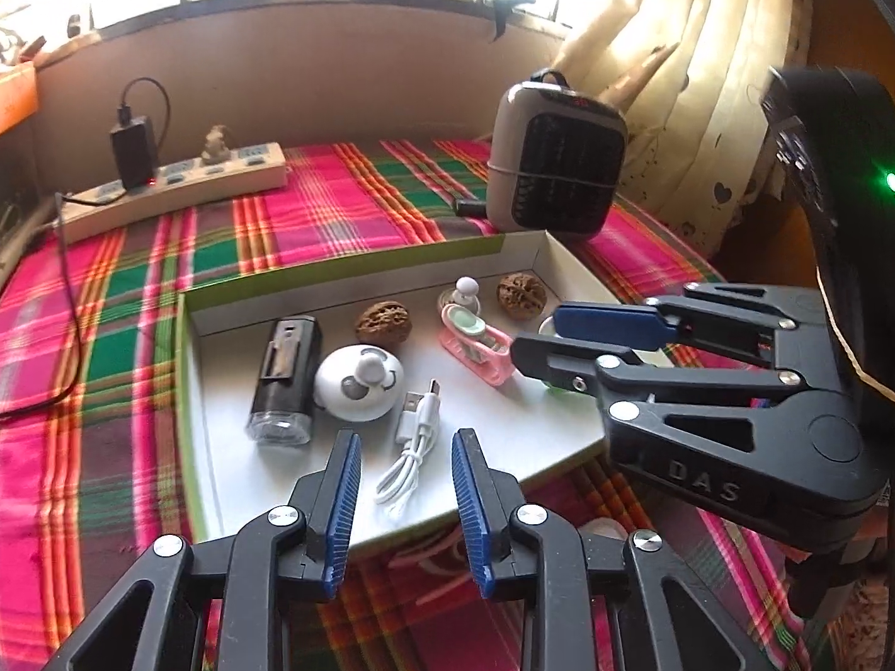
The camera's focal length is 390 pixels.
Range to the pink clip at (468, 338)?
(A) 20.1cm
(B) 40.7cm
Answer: A
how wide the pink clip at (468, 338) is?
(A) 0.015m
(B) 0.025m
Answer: B
